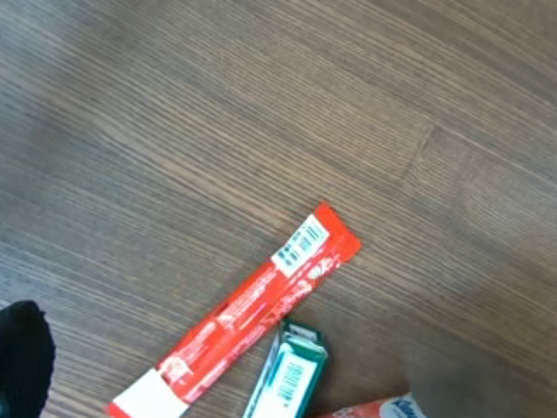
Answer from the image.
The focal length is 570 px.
[request] left or right of the jaws: the red stick sachet at pixel <241, 321>
Tell me briefly.
[reply] Going by the photo, left.
[request] how far is the green-white packet at pixel <286, 391> away from the gripper tips
Roughly is fine. Tell me briefly.
[reply] Around 8 in, I'd say.
[request] If we only count the gripper's forward direction, how far is the red stick sachet at pixel <241, 321> from the fingertips? Roughly is fine. Answer in a sentence.
[reply] That'd be 6 in.
